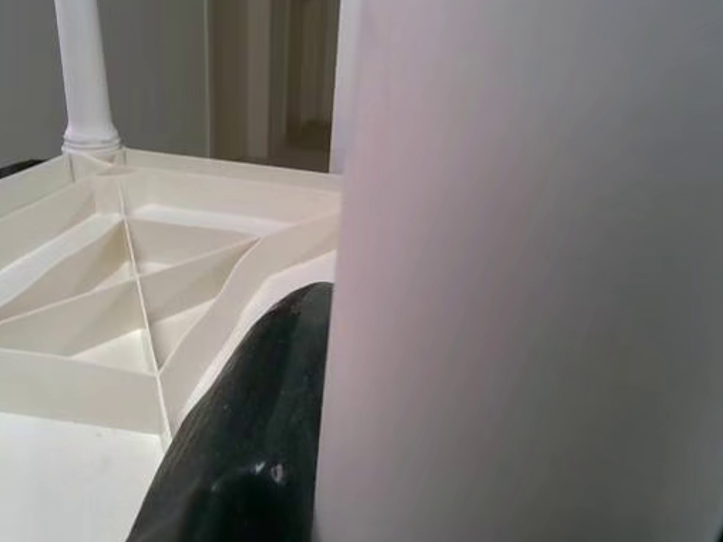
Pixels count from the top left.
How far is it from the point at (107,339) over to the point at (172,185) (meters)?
The point at (172,185) lies at a distance from the point at (107,339) of about 0.177 meters.
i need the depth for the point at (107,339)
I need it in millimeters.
The point at (107,339) is at a depth of 295 millimeters.
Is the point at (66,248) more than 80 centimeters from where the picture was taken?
No
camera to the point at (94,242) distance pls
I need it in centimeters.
Measured from the camera, the point at (94,242) is 34.4 centimeters away.
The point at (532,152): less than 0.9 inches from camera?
No
